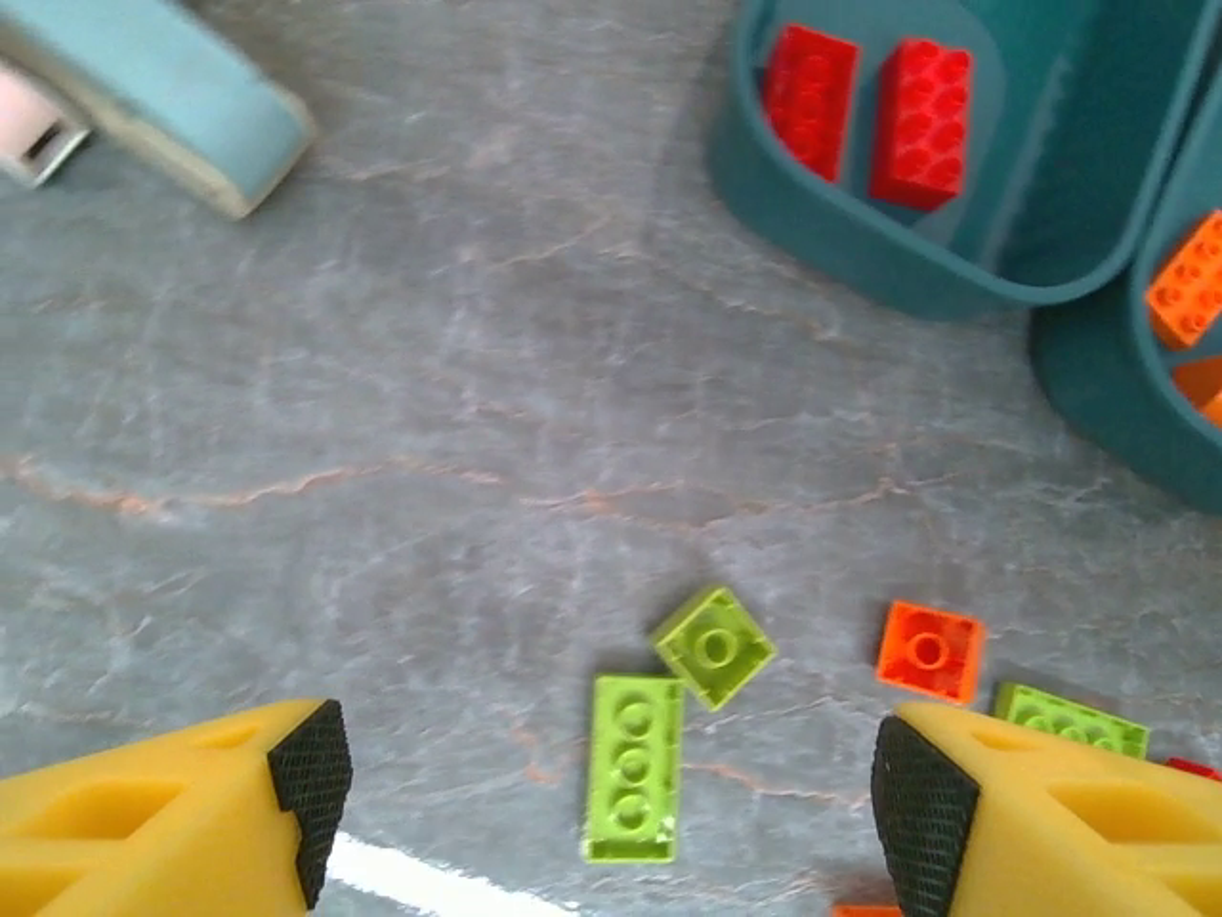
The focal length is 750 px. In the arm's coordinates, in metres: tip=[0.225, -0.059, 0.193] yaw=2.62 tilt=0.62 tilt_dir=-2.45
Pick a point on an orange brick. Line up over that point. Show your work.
Orange brick: at (930, 650)
Where the gripper would land: (496, 617)
Error right in the picture ≈ 0.164 m
Error up in the picture ≈ -0.016 m
Picture right, in the arm's axes = (cos(yaw), sin(yaw)) = (cos(2.62), sin(2.62)) = (-0.867, 0.498)
Picture up, in the arm's axes = (-sin(yaw), cos(yaw)) = (-0.498, -0.867)
Move = error right × picture right + error up × picture up = 0.164 × (-0.867, 0.498) + (-0.016) × (-0.498, -0.867) = (-0.134, 0.096) m
Target = tip + move = (0.225, -0.059) + (-0.134, 0.096) = (0.091, 0.037) m
Distance to move = √((-0.134)² + 0.096²) = 0.165 m
Lined up to begin with (within 0.02 m)? 0.165 ≥ 0.02, so no
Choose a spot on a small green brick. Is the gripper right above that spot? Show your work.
Small green brick: at (711, 640)
Where the gripper would land: (496, 617)
Error right in the picture ≈ 0.076 m
Error up in the picture ≈ -0.009 m
Picture right, in the arm's axes = (cos(yaw), sin(yaw)) = (cos(2.62), sin(2.62)) = (-0.867, 0.498)
Picture up, in the arm's axes = (-sin(yaw), cos(yaw)) = (-0.498, -0.867)
Move = error right × picture right + error up × picture up = 0.076 × (-0.867, 0.498) + (-0.009) × (-0.498, -0.867) = (-0.061, 0.046) m
Target = tip + move = (0.225, -0.059) + (-0.061, 0.046) = (0.164, -0.013) m
Distance to move = √((-0.061)² + 0.046²) = 0.076 m
Lined up (within 0.02 m)? 0.076 ≥ 0.02, so no
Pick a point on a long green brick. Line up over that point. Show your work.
Long green brick: at (1024, 705)
Where the gripper would land: (496, 617)
Error right in the picture ≈ 0.212 m
Error up in the picture ≈ -0.042 m
Picture right, in the arm's axes = (cos(yaw), sin(yaw)) = (cos(2.62), sin(2.62)) = (-0.867, 0.498)
Picture up, in the arm's axes = (-sin(yaw), cos(yaw)) = (-0.498, -0.867)
Move = error right × picture right + error up × picture up = 0.212 × (-0.867, 0.498) + (-0.042) × (-0.498, -0.867) = (-0.163, 0.142) m
Target = tip + move = (0.225, -0.059) + (-0.163, 0.142) = (0.062, 0.083) m
Distance to move = √((-0.163)² + 0.142²) = 0.216 m
Lined up to begin with (within 0.02 m)? 0.216 ≥ 0.02, so no
